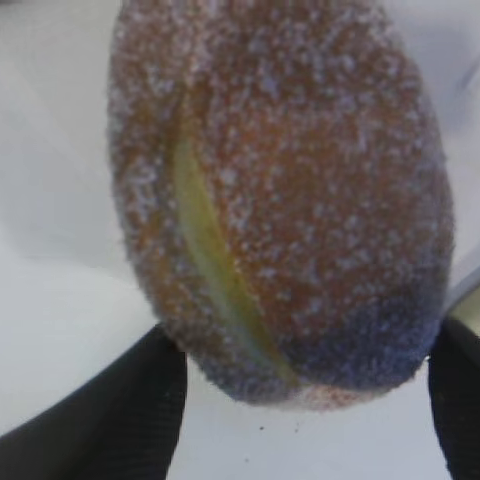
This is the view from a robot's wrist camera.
* **fingertip-to-bread @ 279,189 distance:** 6 centimeters.
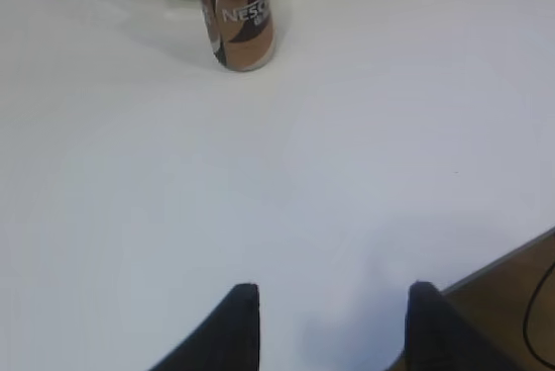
* **fingertip-to-coffee distance:** 34 centimeters.
